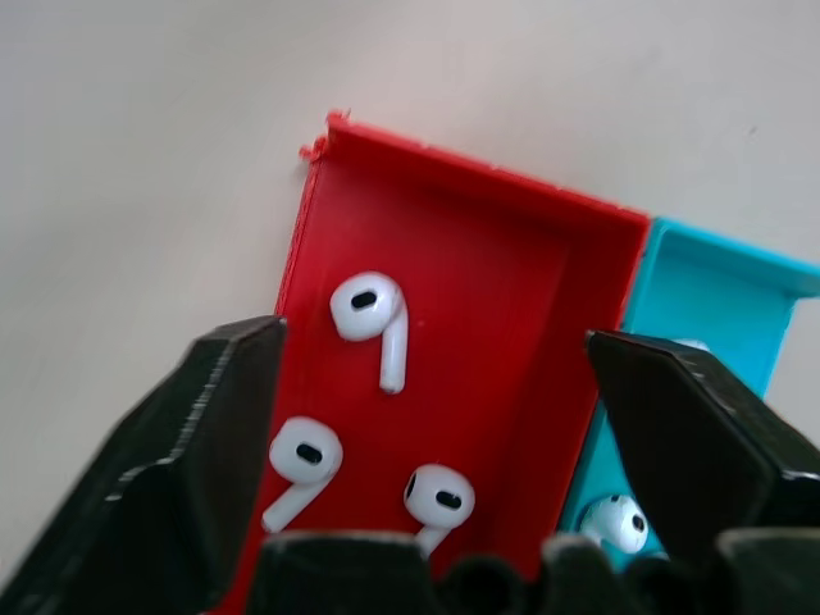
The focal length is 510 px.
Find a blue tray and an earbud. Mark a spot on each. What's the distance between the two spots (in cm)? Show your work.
Blue tray: at (745, 285), depth ~ 14.3 cm
Earbud: at (368, 308), depth ~ 12.4 cm
Difference in the image plane ~ 10.7 cm
Depth difference = 14.3 - 12.4 = 1.9 cm
Total distance = sqrt(difference in the image plane**2 + depth difference**2) = sqrt(10.7**2 + 1.9**2) = 10.9 cm
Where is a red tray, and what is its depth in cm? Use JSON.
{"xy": [508, 263], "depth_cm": 13.7}
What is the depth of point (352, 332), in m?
0.12
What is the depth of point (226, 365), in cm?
7.2
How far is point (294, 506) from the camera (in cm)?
13.1
